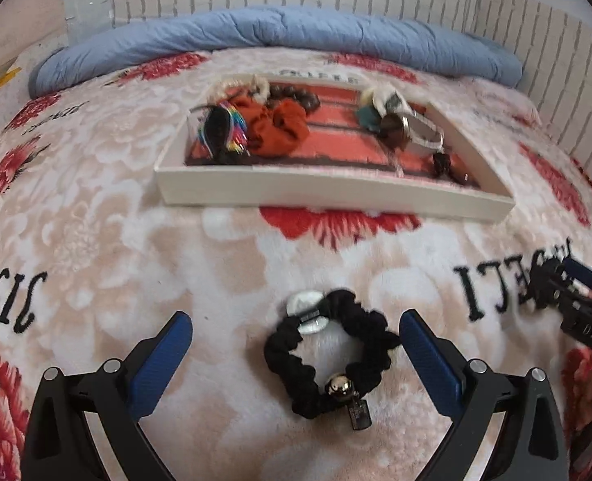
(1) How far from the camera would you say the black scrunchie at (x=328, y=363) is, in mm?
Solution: 119 mm
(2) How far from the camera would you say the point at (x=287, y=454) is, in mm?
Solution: 86 mm
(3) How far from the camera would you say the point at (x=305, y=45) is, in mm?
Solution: 597 mm
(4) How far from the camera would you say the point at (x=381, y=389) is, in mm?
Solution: 111 mm
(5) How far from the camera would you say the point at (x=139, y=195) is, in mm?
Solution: 181 mm
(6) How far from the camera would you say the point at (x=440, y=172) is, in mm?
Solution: 235 mm
